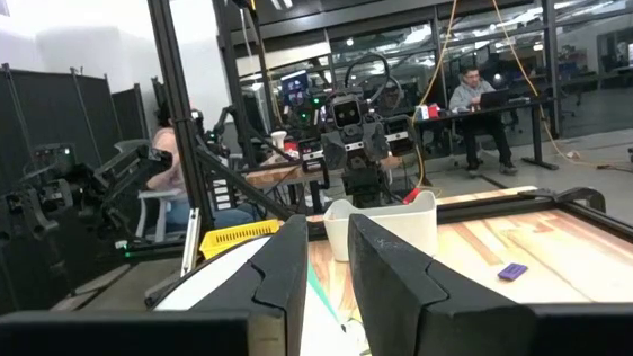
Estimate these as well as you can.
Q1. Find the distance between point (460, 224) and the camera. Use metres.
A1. 0.74 meters

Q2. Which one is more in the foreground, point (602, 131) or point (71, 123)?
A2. point (71, 123)

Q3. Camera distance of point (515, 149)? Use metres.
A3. 4.73 meters

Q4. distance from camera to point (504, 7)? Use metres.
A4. 4.38 meters

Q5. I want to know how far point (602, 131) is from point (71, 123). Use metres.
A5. 5.75 meters

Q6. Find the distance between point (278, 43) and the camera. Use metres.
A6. 4.41 meters

